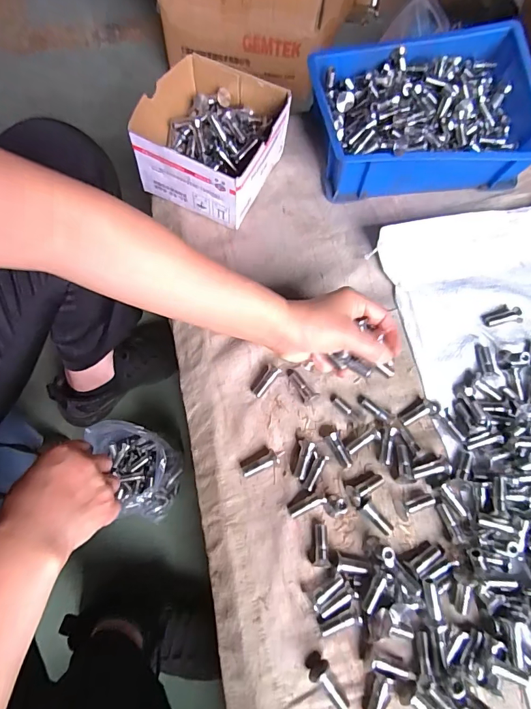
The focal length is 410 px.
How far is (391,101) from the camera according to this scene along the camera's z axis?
472mm

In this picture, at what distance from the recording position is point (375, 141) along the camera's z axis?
45.8 centimetres

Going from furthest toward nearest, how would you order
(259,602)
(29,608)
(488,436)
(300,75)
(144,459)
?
(300,75), (144,459), (488,436), (259,602), (29,608)

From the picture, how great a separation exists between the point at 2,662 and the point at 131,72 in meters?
1.33

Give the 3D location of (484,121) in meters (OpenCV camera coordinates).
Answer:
(0.259, -0.276, 0.489)

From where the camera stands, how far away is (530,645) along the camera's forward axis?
0.35 meters

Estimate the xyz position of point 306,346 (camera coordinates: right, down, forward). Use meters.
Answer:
(0.036, -0.007, 0.364)

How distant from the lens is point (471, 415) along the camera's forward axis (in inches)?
16.51

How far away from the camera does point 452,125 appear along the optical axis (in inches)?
18.62

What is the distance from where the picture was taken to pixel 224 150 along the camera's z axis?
1.577ft

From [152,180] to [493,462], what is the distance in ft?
1.55

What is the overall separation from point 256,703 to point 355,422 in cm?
24.7

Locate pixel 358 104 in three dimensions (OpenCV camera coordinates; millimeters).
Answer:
(110, -296, 490)

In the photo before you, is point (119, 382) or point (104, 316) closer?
point (104, 316)

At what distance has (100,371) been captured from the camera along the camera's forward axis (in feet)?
2.07

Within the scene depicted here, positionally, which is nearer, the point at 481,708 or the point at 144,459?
the point at 481,708

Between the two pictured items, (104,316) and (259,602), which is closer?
(259,602)

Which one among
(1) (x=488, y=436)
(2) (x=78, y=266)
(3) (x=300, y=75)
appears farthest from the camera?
(3) (x=300, y=75)

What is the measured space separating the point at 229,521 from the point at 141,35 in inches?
49.11

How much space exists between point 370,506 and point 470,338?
22.0cm

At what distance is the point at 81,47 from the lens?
1074 mm

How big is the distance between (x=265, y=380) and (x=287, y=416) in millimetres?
42

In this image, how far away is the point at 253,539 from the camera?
14.69 inches
